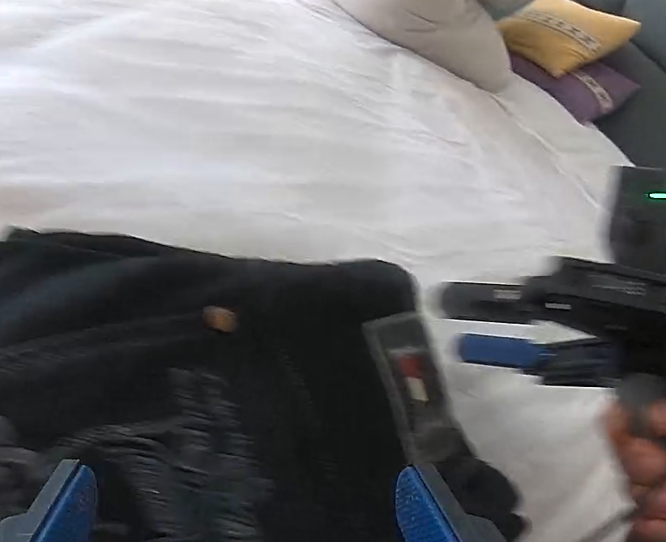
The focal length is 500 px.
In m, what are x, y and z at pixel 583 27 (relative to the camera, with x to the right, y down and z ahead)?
(0.765, -0.735, 1.213)

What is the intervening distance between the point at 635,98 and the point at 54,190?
1574mm

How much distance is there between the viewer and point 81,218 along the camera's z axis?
0.861 ft

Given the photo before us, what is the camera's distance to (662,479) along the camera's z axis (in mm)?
180

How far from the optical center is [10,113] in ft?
0.966

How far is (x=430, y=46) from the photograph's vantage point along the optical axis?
93.0cm

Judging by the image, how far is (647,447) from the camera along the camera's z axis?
18.5 centimetres

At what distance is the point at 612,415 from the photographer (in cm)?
19.3

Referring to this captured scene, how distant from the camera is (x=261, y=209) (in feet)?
1.137

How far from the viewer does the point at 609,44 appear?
4.027ft

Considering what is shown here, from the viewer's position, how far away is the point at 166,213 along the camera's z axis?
0.981 feet

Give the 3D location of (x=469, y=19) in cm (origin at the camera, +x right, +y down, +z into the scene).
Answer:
(29.4, -51.5, 90.0)

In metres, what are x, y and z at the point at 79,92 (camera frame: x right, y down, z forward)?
(-0.198, -0.152, 0.349)
